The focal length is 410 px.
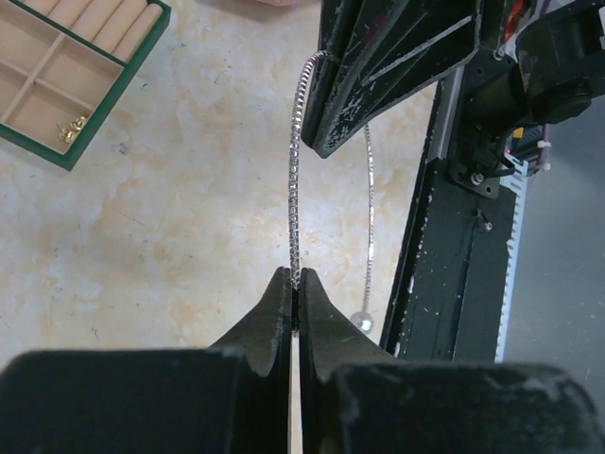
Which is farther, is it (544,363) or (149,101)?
(544,363)

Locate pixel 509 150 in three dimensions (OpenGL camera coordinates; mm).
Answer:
(247, 91, -489)

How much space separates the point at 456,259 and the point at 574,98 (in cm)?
17.9

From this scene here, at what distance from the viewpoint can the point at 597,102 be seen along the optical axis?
0.582 metres

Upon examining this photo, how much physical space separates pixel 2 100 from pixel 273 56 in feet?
0.737

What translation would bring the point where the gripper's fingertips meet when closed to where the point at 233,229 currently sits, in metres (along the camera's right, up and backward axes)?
(-0.056, 0.017, -0.191)

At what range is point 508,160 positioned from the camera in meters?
0.467

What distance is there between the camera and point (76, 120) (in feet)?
0.985

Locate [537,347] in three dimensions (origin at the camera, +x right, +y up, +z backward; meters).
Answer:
(0.257, -0.132, -0.447)

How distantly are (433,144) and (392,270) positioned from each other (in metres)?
0.153

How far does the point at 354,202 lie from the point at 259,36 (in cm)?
18.2

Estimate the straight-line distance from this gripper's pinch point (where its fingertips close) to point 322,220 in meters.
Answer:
0.228

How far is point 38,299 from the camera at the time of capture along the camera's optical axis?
0.275 metres

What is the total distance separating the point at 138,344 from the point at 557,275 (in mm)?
459

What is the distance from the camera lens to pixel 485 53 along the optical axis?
493 millimetres

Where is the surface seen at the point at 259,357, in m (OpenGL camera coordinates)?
(-0.008, -0.024, -0.073)

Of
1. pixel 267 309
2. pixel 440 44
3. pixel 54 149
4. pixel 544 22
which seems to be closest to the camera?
pixel 267 309

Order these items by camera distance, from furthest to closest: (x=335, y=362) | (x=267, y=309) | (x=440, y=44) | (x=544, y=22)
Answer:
1. (x=544, y=22)
2. (x=440, y=44)
3. (x=267, y=309)
4. (x=335, y=362)

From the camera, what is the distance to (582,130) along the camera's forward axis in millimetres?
555

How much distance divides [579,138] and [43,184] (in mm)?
623

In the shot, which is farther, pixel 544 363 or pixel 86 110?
pixel 544 363

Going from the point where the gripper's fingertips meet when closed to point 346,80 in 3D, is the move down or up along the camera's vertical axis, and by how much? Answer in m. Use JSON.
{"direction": "up", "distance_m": 0.074}

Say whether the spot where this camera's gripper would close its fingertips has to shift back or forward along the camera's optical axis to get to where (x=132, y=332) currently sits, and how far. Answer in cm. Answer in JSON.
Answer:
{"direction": "forward", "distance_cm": 14.6}

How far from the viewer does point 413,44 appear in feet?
0.506

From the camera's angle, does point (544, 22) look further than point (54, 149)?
Yes

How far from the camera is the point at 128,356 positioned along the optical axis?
0.034 meters

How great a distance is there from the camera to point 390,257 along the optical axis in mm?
397
